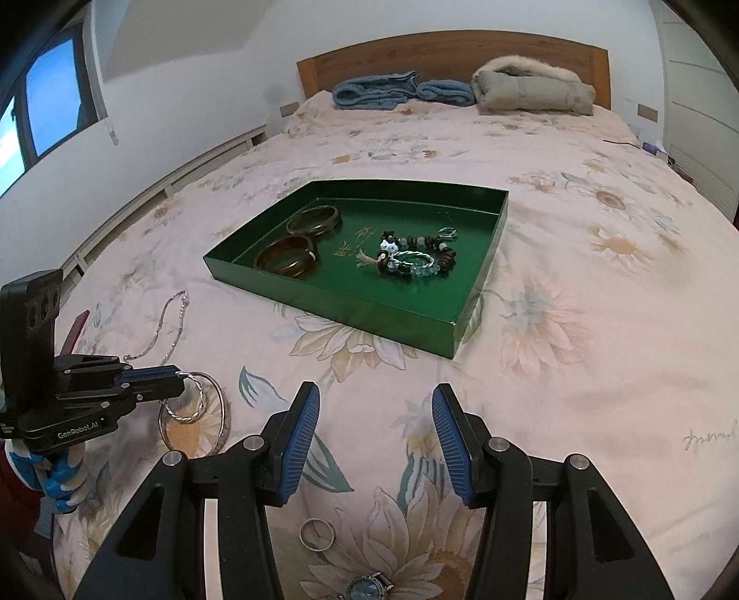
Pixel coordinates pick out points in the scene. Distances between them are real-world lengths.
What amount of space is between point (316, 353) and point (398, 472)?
0.103 m

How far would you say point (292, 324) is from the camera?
229mm

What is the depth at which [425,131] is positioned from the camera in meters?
0.704

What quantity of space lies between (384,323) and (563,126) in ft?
3.678

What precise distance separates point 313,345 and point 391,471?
4.32 inches

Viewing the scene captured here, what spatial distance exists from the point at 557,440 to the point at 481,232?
8.68 inches

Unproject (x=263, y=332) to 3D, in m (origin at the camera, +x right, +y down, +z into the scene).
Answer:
(-0.095, 0.015, 0.228)

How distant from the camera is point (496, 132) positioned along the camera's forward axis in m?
0.630

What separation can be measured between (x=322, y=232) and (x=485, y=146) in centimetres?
46.0

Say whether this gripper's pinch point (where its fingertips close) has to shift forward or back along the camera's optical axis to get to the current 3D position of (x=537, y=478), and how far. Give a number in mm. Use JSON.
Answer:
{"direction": "back", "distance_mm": 66}

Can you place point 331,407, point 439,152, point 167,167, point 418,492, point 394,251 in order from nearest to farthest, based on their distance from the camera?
point 418,492, point 331,407, point 394,251, point 439,152, point 167,167

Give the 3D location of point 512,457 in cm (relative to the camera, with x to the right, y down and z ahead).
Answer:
(4.0, 4.1, 6.8)

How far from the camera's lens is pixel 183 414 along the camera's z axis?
182mm

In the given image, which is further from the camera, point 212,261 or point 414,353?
point 212,261

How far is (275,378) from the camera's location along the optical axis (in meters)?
0.193

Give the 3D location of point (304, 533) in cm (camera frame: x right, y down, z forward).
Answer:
(-3.9, 11.8, 11.7)

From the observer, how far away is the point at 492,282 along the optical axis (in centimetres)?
21.9

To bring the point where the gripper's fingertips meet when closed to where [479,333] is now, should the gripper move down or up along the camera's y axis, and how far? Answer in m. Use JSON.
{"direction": "up", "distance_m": 0.024}

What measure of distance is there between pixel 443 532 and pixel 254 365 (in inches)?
6.87

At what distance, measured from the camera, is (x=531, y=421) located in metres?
0.136

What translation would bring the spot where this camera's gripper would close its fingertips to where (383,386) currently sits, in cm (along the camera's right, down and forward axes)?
(0.3, 0.8, 4.6)

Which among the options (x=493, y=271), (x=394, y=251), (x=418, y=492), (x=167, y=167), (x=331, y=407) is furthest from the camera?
(x=167, y=167)

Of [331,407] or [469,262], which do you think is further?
[469,262]

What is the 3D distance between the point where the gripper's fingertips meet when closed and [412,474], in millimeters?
51

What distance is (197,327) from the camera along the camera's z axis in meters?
0.254

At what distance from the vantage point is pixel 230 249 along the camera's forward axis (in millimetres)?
323

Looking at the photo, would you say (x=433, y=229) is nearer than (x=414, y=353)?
No
